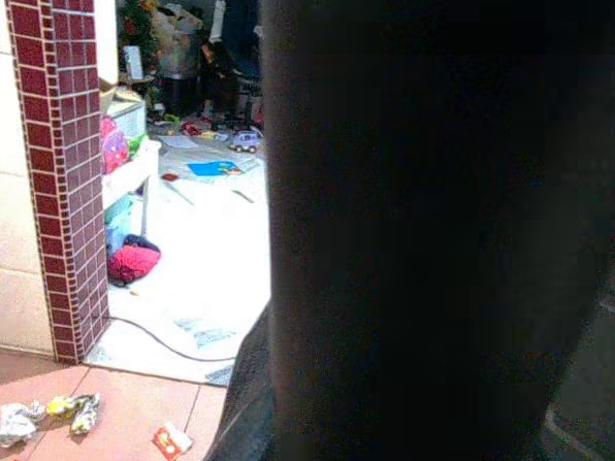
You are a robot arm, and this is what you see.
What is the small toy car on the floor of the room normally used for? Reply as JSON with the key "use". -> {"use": "playing"}
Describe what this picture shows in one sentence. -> A large dark shape blocks the right side of the view, while on the left a doorway edged with dark red tiles opens onto a cluttered room with toys and other items scattered on a pale floor, and crumpled wrappers lie on the reddish tiles in front.
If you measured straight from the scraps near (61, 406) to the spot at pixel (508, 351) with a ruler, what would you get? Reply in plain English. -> I get 110.4cm.
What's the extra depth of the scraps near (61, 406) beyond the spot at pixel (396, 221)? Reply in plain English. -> I'd say 86.8cm.
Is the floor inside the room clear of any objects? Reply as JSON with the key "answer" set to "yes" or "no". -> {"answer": "no"}
